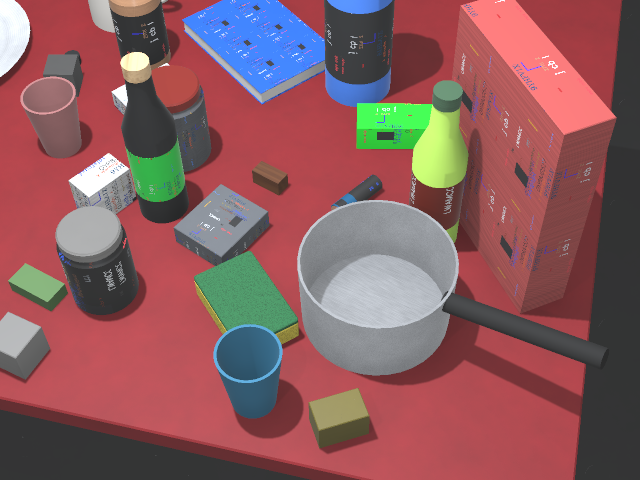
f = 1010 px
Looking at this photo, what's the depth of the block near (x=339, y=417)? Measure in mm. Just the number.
1010
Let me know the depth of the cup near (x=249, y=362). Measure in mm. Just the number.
1059
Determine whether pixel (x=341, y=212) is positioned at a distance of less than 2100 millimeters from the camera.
yes
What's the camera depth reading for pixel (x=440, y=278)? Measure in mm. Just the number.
1136
